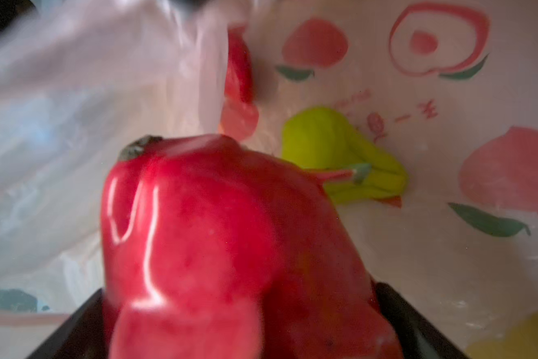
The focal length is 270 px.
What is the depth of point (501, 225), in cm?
17.5
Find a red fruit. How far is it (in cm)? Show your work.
Location: (526, 173)
Edges: (520, 210), (533, 129)
Apparent size = sqrt((533 - 520)^2 + (210 - 129)^2) = 82 px
Actual size ≈ 5.1 cm
Depth = focal length * actual size / apparent size = 270 * 5.1 / 82 = 16.8 cm
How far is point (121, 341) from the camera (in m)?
0.06
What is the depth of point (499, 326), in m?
0.16
